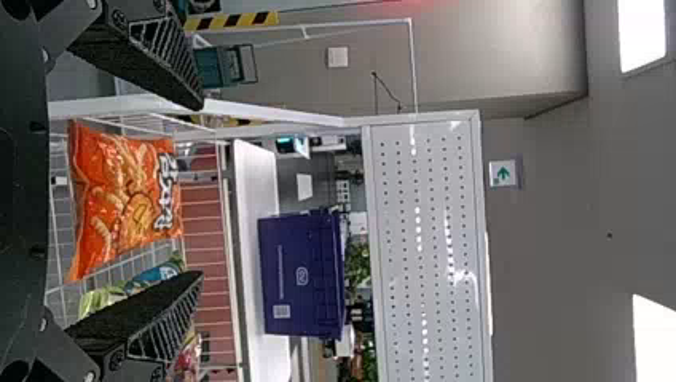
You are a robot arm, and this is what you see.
Query: farther from camera: the point at x=386, y=19 or the point at x=569, y=199?
A) the point at x=386, y=19 B) the point at x=569, y=199
Result: B
Query: farther from camera: the point at x=560, y=134 or the point at x=208, y=81?
A) the point at x=208, y=81 B) the point at x=560, y=134
Result: B
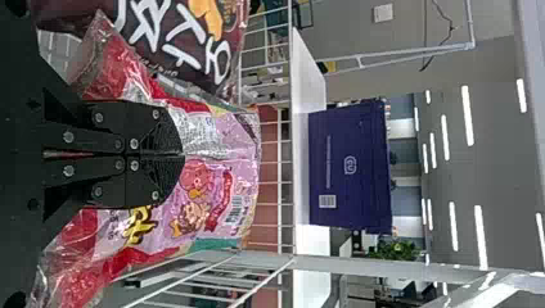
Query: farther from camera: the point at x=374, y=13 or the point at x=453, y=48?
A) the point at x=453, y=48 B) the point at x=374, y=13
Result: B
Query: farther from camera: the point at x=293, y=121 or the point at x=372, y=241?
A) the point at x=372, y=241 B) the point at x=293, y=121
Result: A
